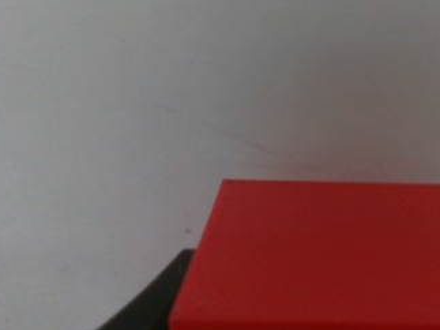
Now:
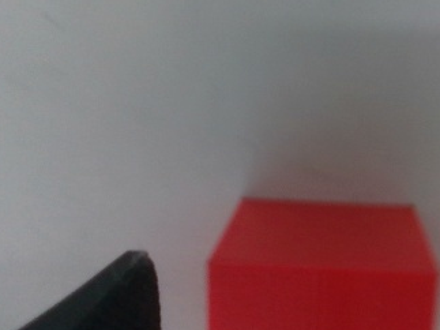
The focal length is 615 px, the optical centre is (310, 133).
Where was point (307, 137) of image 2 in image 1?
[233, 94]
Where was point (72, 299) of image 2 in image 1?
on the gripper
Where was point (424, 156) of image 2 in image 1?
[376, 114]
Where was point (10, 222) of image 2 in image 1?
out of view
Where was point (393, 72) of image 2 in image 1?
[336, 13]
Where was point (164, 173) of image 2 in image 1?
[63, 140]
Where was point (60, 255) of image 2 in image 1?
out of view
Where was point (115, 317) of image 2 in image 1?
on the gripper
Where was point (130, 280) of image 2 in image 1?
on the gripper
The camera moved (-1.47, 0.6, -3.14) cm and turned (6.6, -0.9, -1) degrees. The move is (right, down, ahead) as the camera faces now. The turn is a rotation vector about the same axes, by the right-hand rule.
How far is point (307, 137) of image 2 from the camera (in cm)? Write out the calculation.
In image 1: (233, 94)
Lens distortion: small
With the camera's turn undone = (233, 94) rotated by (-6.6, 0.9, 1) degrees = (243, 164)
Parallax in x = 243 − 307 = -64 px
Pixels from centre = 243 − 310 = -67 px
Depth = (focal length × move right − pixels from centre × move ahead) / parallax = (615 × (-1.47) − (-67) × (-3.14)) / (-64) = (-904.05 − 210.38) / (-64) = -1114.43 / (-64) = 17.4 cm
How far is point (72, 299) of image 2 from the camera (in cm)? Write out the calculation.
In image 1: it moves with the camera, so can't triangulate
Estimated depth ≈ 9.4 cm
